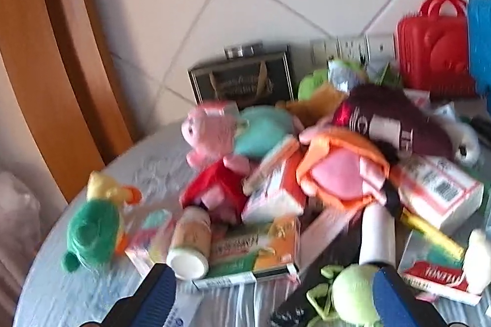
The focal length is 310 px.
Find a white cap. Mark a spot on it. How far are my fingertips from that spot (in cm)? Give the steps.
Where the fingertips would meet: pixel (270, 267), depth ≈ 13.1 cm
White cap: pixel (188, 265), depth ≈ 35.7 cm
Ahead = object depth - fingertip depth = 35.7 - 13.1 = 22.6 cm
Right of the fingertips ≈ -10.0 cm
Down from the fingertips ≈ 6.0 cm
Distance = sqrt(ahead^2 + right^2 + down^2) = sqrt(22.6^2 + (-10.0)^2 + 6.0^2) = 25.4 cm
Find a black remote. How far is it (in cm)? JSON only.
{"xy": [312, 289], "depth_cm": 31.3}
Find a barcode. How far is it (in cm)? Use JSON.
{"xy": [441, 192], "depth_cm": 33.3}
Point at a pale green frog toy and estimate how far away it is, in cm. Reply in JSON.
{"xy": [354, 293], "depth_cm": 28.0}
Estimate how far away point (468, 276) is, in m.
0.25
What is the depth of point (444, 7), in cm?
63.0
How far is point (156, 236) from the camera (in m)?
0.38
